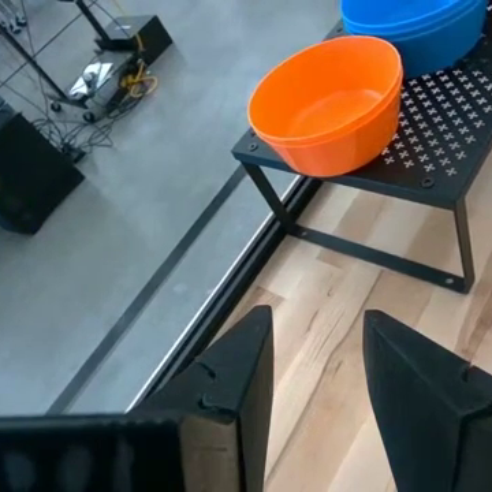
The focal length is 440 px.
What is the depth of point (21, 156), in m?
2.230
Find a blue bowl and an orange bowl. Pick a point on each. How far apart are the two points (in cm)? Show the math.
Blue bowl: at (433, 47), depth ~ 34.5 cm
Orange bowl: at (324, 101), depth ~ 38.0 cm
Difference across the image ~ 8.8 cm
Depth difference = 38.0 - 34.5 = 3.5 cm
Total distance = sqrt(difference across the image**2 + depth difference**2) = sqrt(8.8**2 + 3.5**2) = 9.5 cm
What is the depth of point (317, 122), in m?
0.372
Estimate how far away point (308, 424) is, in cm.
38.0
